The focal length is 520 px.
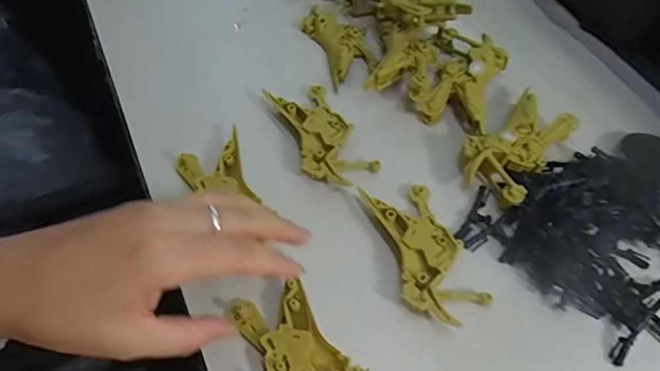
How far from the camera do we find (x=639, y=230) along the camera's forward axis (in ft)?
1.102

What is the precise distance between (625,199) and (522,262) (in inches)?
3.16

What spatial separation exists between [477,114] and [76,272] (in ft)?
0.935

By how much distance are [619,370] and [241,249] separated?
22.7 cm

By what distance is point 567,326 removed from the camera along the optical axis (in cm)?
31.2

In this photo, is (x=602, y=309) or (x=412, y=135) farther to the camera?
(x=412, y=135)

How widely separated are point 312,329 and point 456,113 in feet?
0.680

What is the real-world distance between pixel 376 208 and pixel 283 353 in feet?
0.362

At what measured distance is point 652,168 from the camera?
0.357 m

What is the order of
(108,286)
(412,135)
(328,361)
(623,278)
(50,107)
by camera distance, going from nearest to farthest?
(108,286) → (328,361) → (623,278) → (412,135) → (50,107)

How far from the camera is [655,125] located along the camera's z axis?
0.404 meters

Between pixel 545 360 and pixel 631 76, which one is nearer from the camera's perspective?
pixel 545 360

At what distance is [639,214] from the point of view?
1.099 feet

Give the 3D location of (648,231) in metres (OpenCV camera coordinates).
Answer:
(0.204, 0.029, 0.335)

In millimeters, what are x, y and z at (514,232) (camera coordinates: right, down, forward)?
(122, 31, 344)

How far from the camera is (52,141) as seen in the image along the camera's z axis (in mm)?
646

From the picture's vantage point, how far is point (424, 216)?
1.125 feet

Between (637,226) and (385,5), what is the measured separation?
0.252m

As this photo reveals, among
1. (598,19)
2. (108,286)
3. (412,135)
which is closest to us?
(108,286)

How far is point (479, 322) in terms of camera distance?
314 millimetres

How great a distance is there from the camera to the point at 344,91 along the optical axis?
0.418 m

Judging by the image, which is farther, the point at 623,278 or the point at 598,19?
the point at 598,19

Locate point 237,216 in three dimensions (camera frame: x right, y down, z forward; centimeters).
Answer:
(-4.6, 1.6, 25.9)
